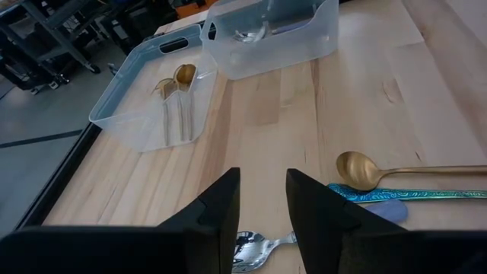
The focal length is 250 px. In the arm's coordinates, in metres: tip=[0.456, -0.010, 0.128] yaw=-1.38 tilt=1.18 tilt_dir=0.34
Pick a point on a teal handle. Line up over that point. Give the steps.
Teal handle: at (415, 195)
Where the gripper would land: below the picture
Error right in the picture ~ 0.094 m
Error up in the picture ~ 0.048 m
Picture right, in the arm's axes = (cos(yaw), sin(yaw)) = (cos(-1.38), sin(-1.38)) = (0.190, -0.982)
Picture up, in the arm's axes = (-sin(yaw), cos(yaw)) = (0.982, 0.190)
Move = error right * picture right + error up * picture up = 0.094 * (0.190, -0.982) + 0.048 * (0.982, 0.190) = (0.065, -0.083) m
Target = tip + move = (0.456, -0.010) + (0.065, -0.083) = (0.521, -0.093) m
Distance to move = sqrt(0.065**2 + (-0.083)**2) = 0.105 m
Lined up before moving (within 0.02 m)? 0.105 >= 0.02, so no
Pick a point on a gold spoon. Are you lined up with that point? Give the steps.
Gold spoon: at (403, 169)
Where the gripper would land: below the picture
Error right in the picture ~ 0.096 m
Error up in the picture ~ 0.073 m
Picture right, in the arm's axes = (cos(yaw), sin(yaw)) = (cos(-1.38), sin(-1.38)) = (0.190, -0.982)
Picture up, in the arm's axes = (-sin(yaw), cos(yaw)) = (0.982, 0.190)
Move = error right * picture right + error up * picture up = 0.096 * (0.190, -0.982) + 0.073 * (0.982, 0.190) = (0.090, -0.080) m
Target = tip + move = (0.456, -0.010) + (0.090, -0.080) = (0.546, -0.090) m
Distance to move = sqrt(0.090**2 + (-0.080)**2) = 0.120 m
Lined up (within 0.02 m)? 0.120 >= 0.02, so no
